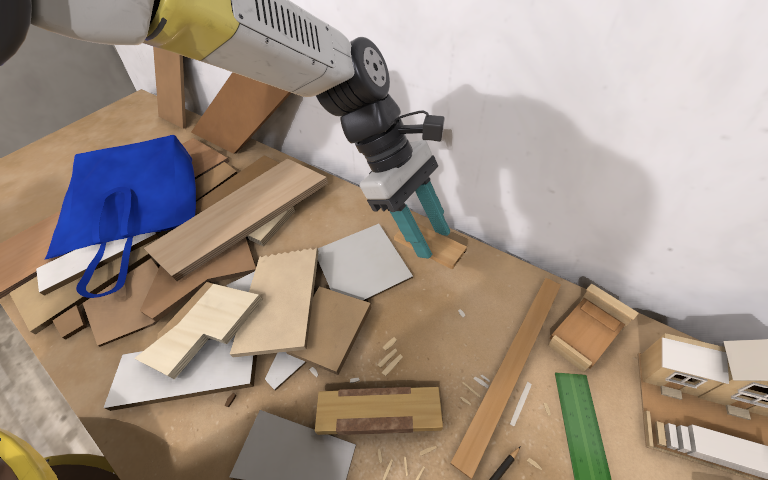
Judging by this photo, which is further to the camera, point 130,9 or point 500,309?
point 500,309

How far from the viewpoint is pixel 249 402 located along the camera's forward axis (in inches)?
20.22

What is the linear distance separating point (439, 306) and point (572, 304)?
20.6 centimetres

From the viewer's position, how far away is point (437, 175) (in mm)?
667

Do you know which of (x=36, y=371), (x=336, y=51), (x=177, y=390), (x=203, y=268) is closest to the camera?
(x=336, y=51)

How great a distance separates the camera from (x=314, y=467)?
0.452 metres

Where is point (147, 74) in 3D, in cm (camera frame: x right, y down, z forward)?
(-76.5, -53.5, 116.8)

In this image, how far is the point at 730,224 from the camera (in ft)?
1.418

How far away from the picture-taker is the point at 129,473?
46.9cm

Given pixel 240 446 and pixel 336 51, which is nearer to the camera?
pixel 336 51

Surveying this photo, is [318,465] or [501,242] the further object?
[501,242]

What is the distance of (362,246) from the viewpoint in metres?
0.672

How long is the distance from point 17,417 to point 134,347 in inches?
50.41

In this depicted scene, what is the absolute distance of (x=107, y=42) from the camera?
0.235 m

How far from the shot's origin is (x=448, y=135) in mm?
603

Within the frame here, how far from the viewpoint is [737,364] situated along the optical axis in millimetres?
404

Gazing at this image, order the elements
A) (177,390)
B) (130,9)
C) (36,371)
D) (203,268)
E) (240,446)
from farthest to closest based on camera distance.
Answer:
(36,371), (203,268), (177,390), (240,446), (130,9)

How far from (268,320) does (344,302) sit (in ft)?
0.393

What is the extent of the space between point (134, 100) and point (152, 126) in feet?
0.696

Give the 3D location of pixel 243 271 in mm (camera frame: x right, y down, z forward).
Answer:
(-253, 57, 650)

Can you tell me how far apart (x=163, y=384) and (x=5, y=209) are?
0.714 meters

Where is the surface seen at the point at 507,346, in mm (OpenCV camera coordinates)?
(182, 157, 532)

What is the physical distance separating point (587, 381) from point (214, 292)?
22.53 inches
